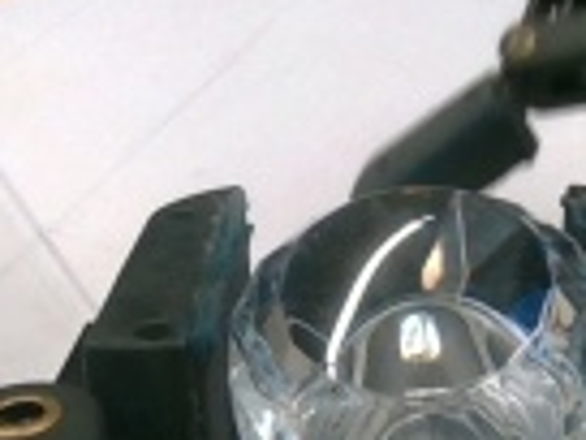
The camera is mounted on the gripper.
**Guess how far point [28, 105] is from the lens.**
0.425 meters

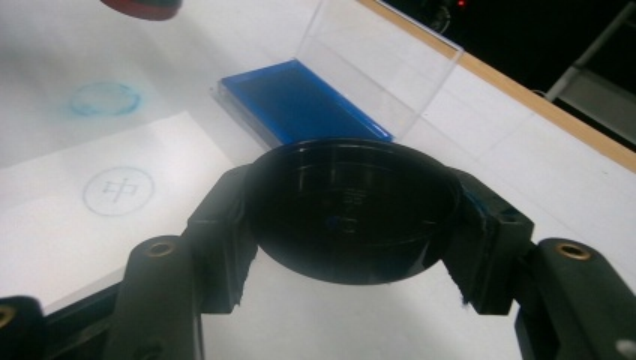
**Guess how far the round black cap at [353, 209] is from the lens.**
0.092 meters

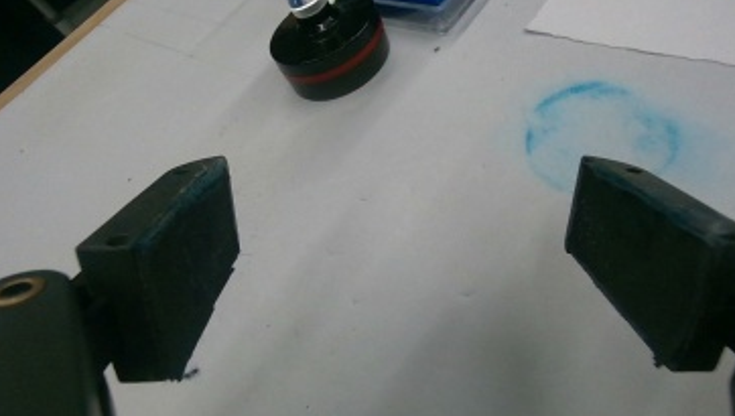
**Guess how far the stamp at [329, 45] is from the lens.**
0.189 meters

